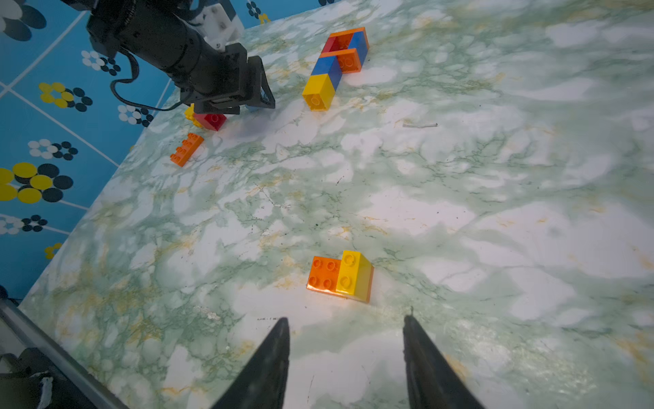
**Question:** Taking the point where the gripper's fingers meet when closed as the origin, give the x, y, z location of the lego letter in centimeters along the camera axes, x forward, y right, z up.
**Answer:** (26.9, -1.0, 25.3)

